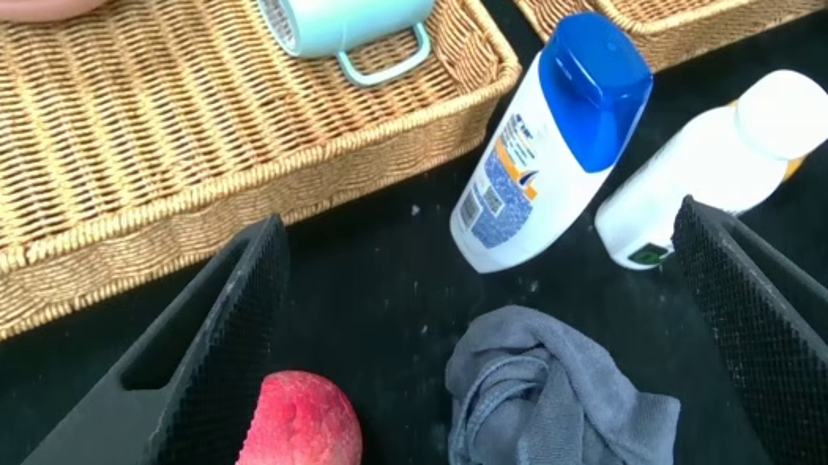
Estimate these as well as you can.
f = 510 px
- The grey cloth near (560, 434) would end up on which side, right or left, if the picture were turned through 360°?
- Right.
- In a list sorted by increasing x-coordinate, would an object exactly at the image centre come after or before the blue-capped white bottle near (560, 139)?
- Before.
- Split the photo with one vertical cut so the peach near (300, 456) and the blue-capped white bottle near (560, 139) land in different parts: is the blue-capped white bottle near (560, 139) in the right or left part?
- Right.
